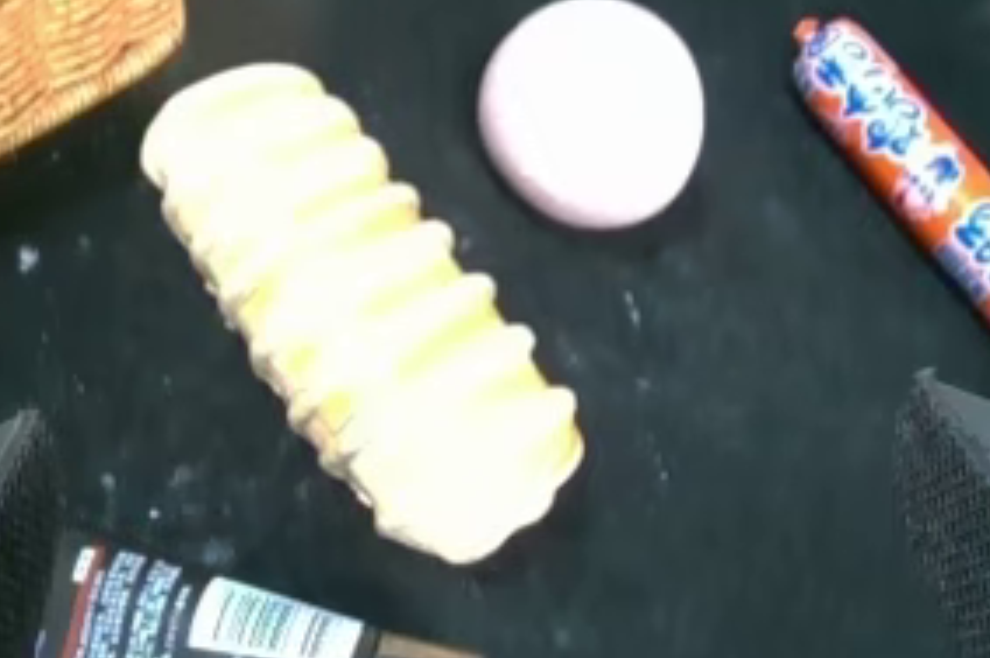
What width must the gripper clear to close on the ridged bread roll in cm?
6.2 cm
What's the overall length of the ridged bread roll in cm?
14.3 cm
